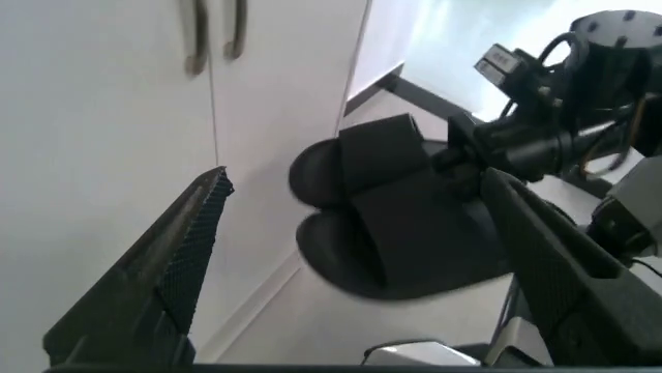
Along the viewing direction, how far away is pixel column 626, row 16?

About 23.5 cm.

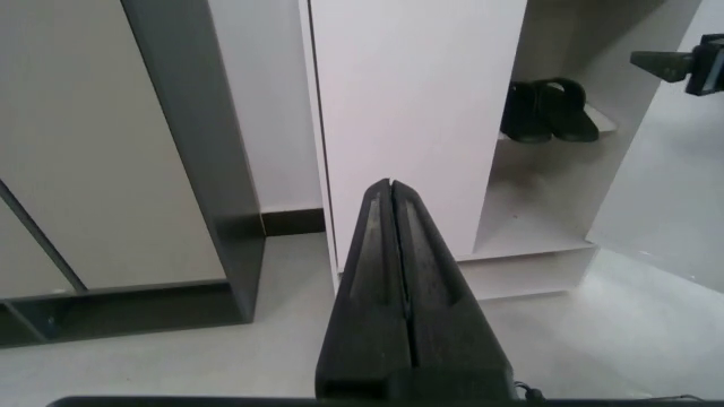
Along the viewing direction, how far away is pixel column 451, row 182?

About 56.9 cm.

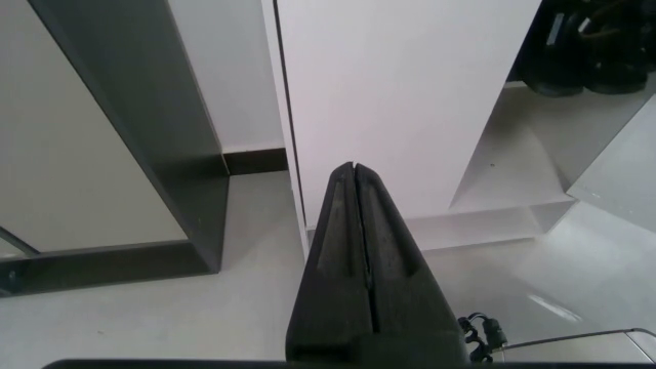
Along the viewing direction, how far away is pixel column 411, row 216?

About 57.7 cm.

